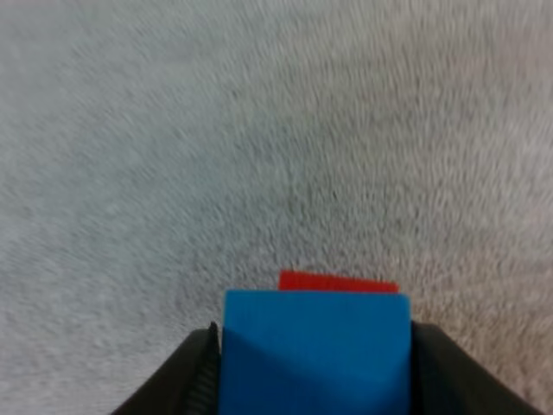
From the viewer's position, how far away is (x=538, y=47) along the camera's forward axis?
0.22 meters

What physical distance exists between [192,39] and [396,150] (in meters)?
0.10

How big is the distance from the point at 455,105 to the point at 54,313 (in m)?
0.18

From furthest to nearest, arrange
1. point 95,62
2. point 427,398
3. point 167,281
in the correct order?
point 95,62 > point 167,281 > point 427,398

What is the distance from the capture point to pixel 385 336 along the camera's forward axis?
0.10 meters

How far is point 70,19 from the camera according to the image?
0.801ft

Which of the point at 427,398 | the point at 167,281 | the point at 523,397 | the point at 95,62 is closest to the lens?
the point at 427,398

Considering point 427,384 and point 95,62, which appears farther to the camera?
point 95,62

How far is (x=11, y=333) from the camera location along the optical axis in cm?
21.5

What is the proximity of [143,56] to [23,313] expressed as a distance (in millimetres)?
121

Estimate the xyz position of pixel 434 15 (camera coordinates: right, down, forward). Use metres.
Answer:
(0.064, -0.084, 0.224)

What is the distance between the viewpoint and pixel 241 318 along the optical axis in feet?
0.34

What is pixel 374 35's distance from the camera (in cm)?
22.5

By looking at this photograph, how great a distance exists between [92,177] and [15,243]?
0.04 metres

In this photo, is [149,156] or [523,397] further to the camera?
[149,156]

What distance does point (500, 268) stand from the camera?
0.655 ft

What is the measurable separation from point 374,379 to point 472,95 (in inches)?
5.98

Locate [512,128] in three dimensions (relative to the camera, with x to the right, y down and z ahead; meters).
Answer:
(0.091, -0.035, 0.210)

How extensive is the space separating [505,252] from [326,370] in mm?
127

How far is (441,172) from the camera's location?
8.25 inches

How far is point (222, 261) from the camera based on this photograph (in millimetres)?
212

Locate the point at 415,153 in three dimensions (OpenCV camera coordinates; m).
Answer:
(0.053, -0.025, 0.212)

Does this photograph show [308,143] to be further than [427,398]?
Yes
